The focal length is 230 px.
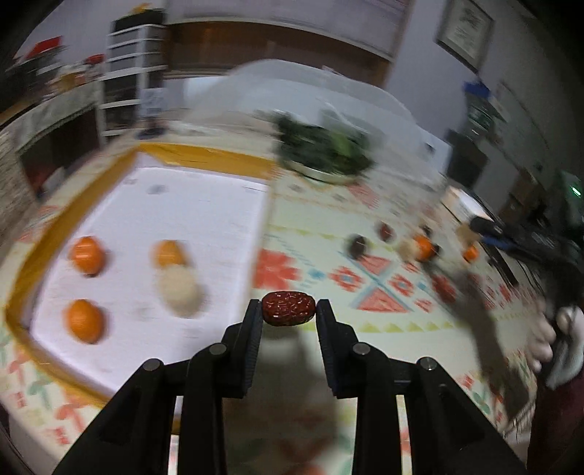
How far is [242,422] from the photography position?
120 mm

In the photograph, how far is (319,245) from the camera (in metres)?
0.26

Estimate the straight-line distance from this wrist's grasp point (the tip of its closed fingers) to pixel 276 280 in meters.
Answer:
0.08

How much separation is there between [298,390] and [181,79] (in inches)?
65.76

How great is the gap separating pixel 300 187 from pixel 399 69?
4.736ft

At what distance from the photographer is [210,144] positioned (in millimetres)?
391

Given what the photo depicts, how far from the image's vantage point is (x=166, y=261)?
0.16 m

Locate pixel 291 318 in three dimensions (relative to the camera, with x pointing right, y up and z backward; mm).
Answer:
(1, -38, -116)

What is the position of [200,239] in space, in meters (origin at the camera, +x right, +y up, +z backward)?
(-0.093, 0.009, -0.221)

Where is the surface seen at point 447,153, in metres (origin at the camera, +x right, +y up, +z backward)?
(0.852, 0.510, -0.912)

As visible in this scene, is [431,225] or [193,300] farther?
[431,225]

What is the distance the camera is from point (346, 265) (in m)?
0.25

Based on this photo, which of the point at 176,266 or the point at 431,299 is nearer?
the point at 176,266

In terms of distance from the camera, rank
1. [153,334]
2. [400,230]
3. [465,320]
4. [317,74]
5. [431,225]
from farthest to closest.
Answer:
[317,74] → [431,225] → [400,230] → [465,320] → [153,334]

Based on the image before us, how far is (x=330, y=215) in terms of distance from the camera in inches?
12.16

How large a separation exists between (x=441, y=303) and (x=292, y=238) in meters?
0.21

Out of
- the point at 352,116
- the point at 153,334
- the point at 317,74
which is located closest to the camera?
the point at 153,334

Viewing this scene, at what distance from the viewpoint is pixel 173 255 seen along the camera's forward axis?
165 mm

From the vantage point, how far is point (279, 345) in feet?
0.56

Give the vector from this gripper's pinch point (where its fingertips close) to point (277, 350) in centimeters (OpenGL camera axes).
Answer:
(-1.0, -4.7, -3.5)

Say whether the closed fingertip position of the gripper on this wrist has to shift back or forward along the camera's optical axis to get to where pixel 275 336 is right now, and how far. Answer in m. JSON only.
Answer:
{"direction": "forward", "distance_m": 0.043}

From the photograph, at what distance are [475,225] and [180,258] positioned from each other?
11.29 inches

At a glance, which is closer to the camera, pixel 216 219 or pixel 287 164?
pixel 216 219

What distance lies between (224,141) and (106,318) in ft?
1.29

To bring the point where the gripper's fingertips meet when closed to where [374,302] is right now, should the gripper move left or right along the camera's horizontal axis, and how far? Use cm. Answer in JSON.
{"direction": "right", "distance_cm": 9.0}

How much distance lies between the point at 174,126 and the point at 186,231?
0.34 metres

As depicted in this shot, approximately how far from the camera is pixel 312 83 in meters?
0.47
